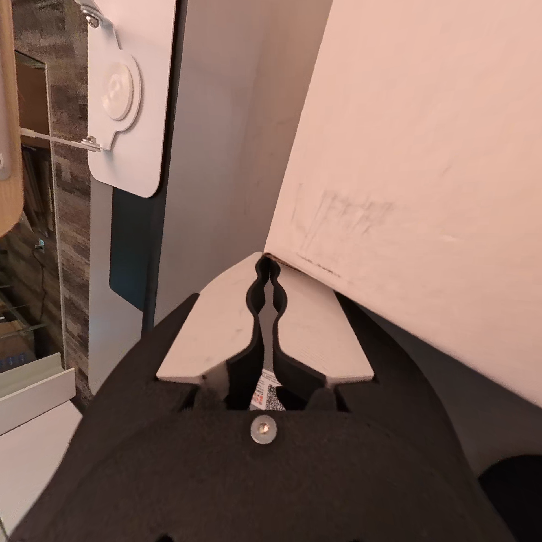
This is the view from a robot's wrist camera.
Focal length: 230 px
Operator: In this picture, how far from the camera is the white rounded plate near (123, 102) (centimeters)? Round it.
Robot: ~27 centimeters.
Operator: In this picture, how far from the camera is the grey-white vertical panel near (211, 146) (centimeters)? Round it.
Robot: ~23 centimeters.
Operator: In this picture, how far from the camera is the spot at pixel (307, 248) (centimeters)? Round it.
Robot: ~8 centimeters.
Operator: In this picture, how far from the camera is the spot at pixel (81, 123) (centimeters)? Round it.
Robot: ~162 centimeters.
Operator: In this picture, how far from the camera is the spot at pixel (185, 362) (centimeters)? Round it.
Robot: ~7 centimeters.
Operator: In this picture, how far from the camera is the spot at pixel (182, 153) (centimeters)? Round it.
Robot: ~26 centimeters.
